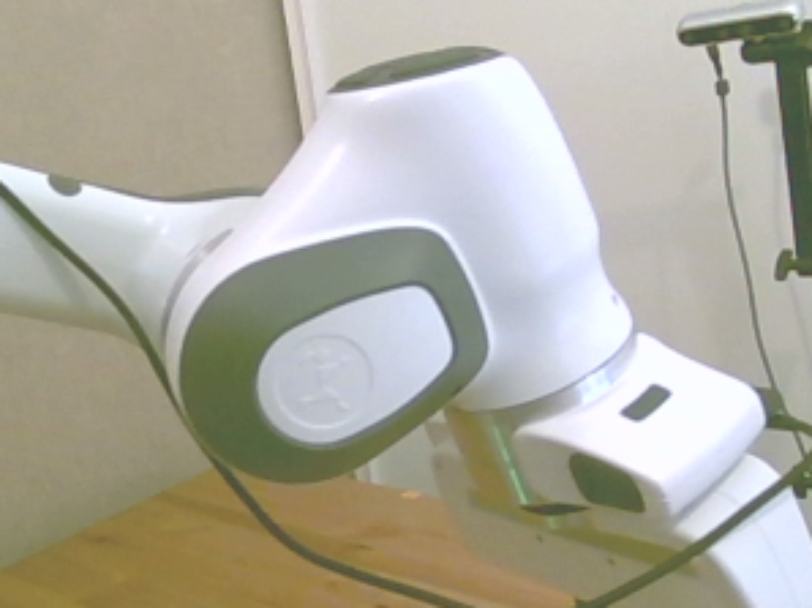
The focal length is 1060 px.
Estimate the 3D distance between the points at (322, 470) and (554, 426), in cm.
9.1
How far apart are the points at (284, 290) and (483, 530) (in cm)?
21.7
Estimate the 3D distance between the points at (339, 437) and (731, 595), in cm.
15.4
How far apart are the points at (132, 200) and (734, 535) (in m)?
0.28
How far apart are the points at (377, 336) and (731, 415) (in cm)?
13.5
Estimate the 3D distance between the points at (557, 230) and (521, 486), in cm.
10.4
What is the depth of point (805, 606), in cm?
39.1
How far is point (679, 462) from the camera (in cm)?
37.2
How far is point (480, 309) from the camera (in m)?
0.38
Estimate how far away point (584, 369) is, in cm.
40.6
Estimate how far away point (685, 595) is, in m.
0.41
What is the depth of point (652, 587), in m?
0.43
